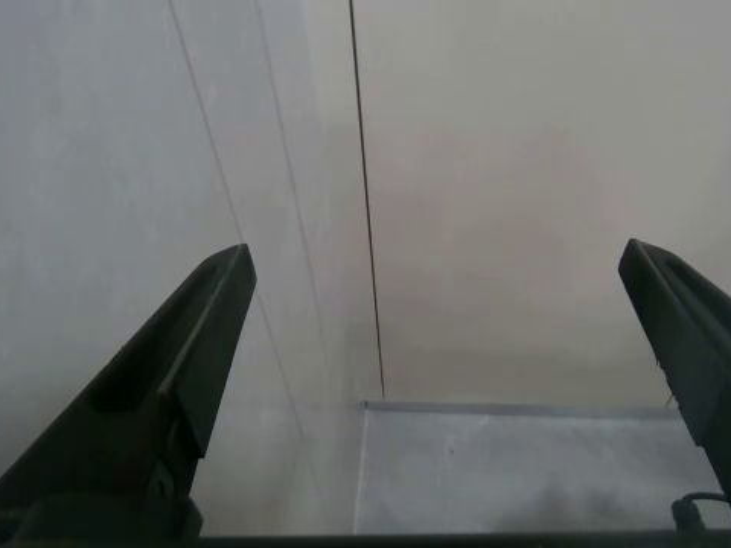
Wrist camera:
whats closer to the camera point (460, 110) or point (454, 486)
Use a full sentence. Weighing point (460, 110) against point (454, 486) for camera distance, the nearer is point (460, 110).
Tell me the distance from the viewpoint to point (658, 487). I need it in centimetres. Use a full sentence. As far as I can tell, point (658, 487) is 68.0cm from the camera.
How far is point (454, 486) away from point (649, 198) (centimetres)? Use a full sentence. The Euclidean distance from point (454, 486) to point (649, 198) measures 48.0cm.
